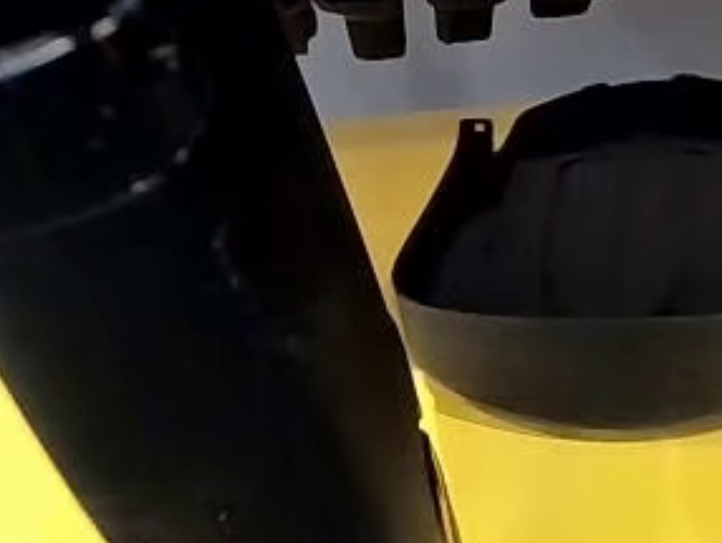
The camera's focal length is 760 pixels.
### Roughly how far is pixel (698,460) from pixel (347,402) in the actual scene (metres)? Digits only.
0.174

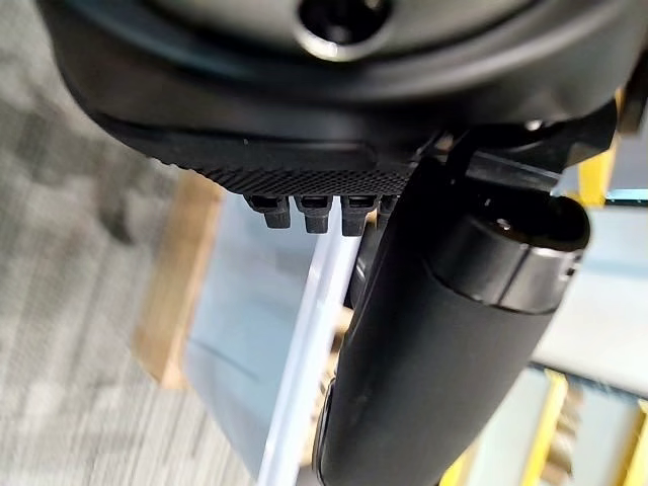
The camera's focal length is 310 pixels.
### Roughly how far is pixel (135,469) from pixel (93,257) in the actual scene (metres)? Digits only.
0.449

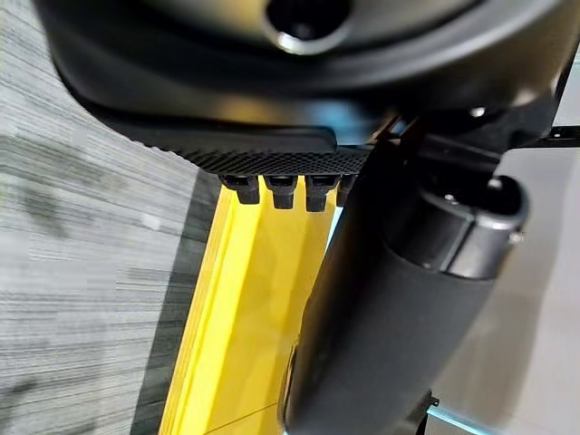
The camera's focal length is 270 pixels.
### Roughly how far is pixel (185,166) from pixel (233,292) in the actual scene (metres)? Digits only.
0.355

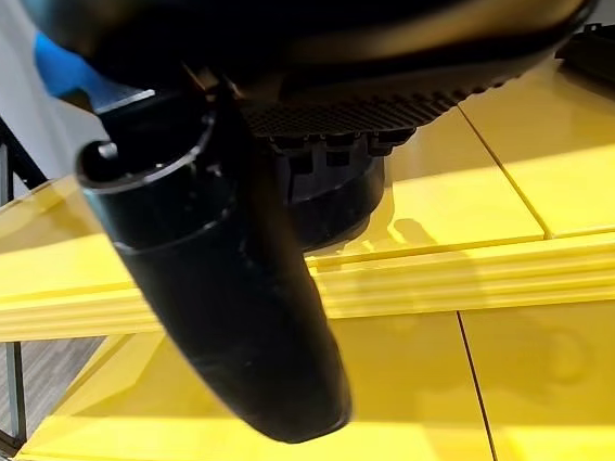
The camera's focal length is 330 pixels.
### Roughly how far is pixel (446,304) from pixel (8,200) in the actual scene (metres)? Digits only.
0.886

